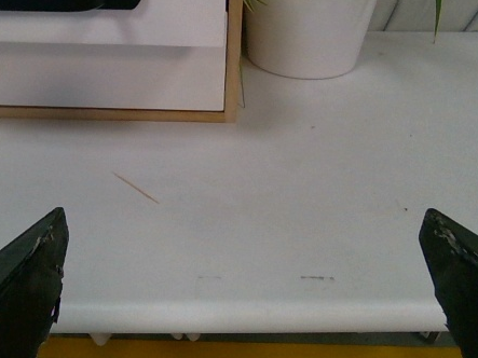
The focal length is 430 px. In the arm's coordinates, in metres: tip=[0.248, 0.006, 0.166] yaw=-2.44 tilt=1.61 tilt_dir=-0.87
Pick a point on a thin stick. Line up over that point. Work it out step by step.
Thin stick: at (136, 188)
Where the gripper would land: below the image
Offset right in the image ≈ -0.062 m
Offset up in the image ≈ 0.204 m
Image right, in the arm's axes = (cos(yaw), sin(yaw)) = (cos(-2.44), sin(-2.44)) = (-0.764, -0.645)
Image up, in the arm's axes = (-sin(yaw), cos(yaw)) = (0.645, -0.764)
Move = offset right × image right + offset up × image up = -0.062 × (-0.764, -0.645) + 0.204 × (0.645, -0.764) = (0.179, -0.116) m
Goal = tip + move = (0.248, 0.006) + (0.179, -0.116) = (0.427, -0.110) m
Length of the move = √(0.179² + (-0.116)²) = 0.213 m
Lined up to begin with (within 0.02 m)? 0.213 ≥ 0.02, so no
